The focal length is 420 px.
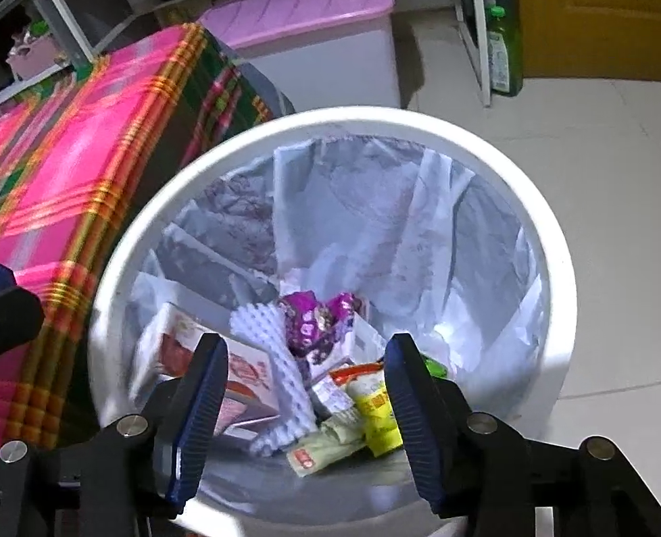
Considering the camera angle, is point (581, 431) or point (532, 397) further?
point (581, 431)

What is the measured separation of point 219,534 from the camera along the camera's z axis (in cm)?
13.0

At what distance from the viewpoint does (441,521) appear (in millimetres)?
121

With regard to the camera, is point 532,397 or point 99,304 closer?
point 532,397

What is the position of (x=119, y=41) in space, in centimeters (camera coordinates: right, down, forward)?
(-63.8, -68.8, 101.0)

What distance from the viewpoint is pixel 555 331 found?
0.483ft

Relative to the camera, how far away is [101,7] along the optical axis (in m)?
0.91

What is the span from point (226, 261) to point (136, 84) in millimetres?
192

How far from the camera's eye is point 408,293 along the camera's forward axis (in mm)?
319

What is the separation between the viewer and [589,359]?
0.56 meters

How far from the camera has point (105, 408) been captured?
0.17 metres

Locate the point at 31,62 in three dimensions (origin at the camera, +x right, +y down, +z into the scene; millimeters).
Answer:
(-858, -586, 858)

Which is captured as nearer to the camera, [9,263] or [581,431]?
[9,263]

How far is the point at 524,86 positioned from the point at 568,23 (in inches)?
8.76

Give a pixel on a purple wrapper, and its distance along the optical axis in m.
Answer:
[314, 323], 0.313 m

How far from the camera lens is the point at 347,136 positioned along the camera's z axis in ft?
0.84

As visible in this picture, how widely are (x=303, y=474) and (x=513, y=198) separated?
0.606ft

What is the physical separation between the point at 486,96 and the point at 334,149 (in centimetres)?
84.2

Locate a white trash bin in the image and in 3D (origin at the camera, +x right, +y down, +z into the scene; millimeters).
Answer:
(556, 275), at (97, 4, 160)
